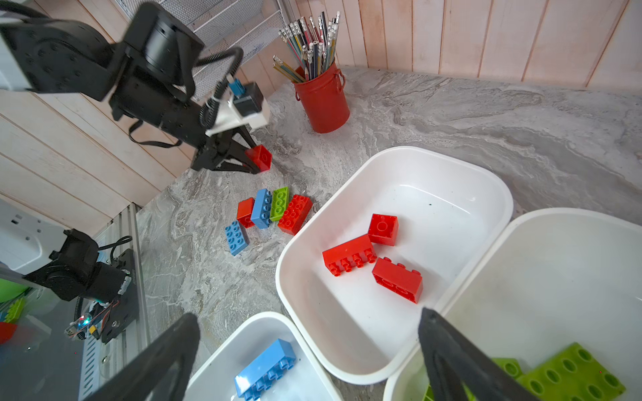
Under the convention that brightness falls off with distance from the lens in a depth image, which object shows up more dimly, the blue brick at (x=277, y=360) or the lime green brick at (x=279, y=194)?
the lime green brick
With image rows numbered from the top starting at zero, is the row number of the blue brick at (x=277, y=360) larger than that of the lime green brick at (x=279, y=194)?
yes
